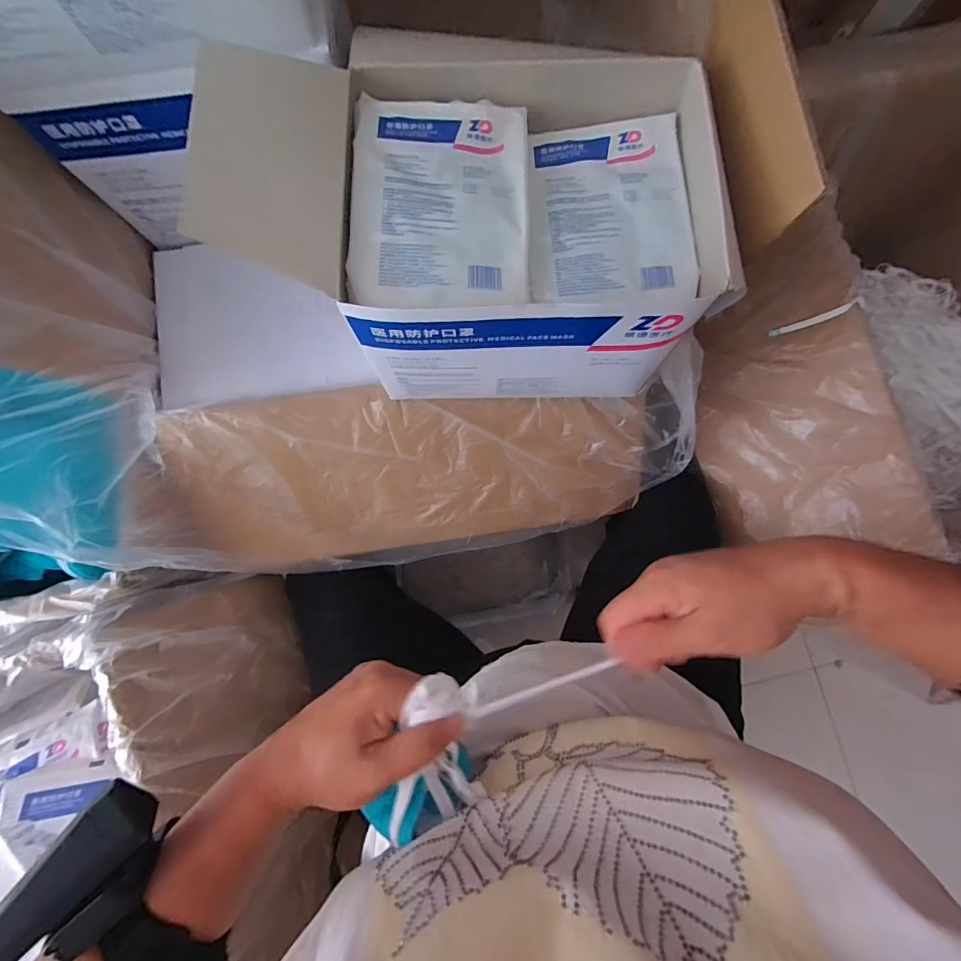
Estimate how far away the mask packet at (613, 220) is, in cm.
33.9
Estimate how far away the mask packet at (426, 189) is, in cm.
32.4
